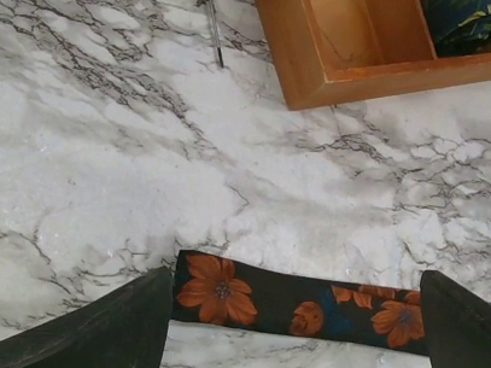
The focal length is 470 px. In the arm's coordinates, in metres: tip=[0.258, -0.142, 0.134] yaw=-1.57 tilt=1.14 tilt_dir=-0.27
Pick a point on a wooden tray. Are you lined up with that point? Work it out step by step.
Wooden tray: pixel (338, 3)
Spot straight below the gripper: (196, 293)
Offset right in the picture ≈ 0.090 m
Offset up in the picture ≈ 0.202 m
Picture right, in the arm's axes = (cos(yaw), sin(yaw)) = (cos(-1.57), sin(-1.57)) = (0.001, -1.000)
Picture up, in the arm's axes = (-sin(yaw), cos(yaw)) = (1.000, 0.001)
Move = offset right × picture right + offset up × picture up = 0.090 × (0.001, -1.000) + 0.202 × (1.000, 0.001) = (0.202, -0.090) m
Goal = tip + move = (0.258, -0.142) + (0.202, -0.090) = (0.460, -0.232) m
Length of the move = √(0.202² + (-0.090)²) = 0.221 m
Lined up (within 0.02 m)? 0.221 ≥ 0.02, so no
